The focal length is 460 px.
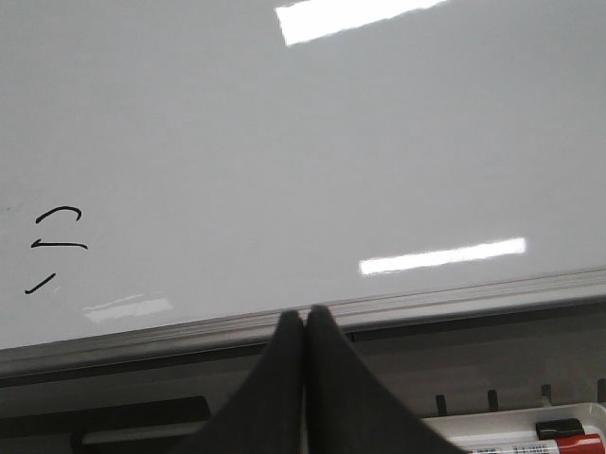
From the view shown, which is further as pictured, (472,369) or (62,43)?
(62,43)

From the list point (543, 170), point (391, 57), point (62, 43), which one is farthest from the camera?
point (62, 43)

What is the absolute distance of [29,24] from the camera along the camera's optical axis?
0.40 metres

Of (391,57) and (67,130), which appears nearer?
(391,57)

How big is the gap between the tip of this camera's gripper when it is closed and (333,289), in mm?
200

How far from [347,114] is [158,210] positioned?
0.521 feet

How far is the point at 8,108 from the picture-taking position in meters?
0.40

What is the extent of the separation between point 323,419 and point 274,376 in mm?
15

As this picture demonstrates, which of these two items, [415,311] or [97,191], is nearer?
[415,311]

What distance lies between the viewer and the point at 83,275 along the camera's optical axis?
0.36 m

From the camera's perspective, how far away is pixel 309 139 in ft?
1.10

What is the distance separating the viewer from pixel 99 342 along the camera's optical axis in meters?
0.35

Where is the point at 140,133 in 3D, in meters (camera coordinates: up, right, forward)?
(0.066, -0.131, 0.367)

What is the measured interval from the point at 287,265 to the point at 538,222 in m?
0.17

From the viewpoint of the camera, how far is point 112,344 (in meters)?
0.34

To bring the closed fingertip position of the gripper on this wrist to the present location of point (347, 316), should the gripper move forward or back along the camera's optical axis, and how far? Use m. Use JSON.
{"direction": "forward", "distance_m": 0.192}

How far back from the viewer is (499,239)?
0.30 meters

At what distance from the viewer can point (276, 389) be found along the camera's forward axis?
0.08 meters

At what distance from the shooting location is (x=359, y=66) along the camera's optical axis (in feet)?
1.10

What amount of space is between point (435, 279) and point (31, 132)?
34.2cm

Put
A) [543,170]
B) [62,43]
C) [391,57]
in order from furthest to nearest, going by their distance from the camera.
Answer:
[62,43]
[391,57]
[543,170]

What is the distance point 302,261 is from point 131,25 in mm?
238

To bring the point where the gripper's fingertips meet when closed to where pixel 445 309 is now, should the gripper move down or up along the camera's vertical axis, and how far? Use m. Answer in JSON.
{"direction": "down", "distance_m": 0.027}

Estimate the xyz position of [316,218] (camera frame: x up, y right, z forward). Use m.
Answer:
(-0.001, 0.007, 0.327)

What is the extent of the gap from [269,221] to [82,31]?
228mm

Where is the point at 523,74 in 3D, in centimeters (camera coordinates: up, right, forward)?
(9.5, 14.4, 31.1)

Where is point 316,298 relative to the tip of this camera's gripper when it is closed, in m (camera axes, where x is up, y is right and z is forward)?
(-0.024, 0.006, 0.200)
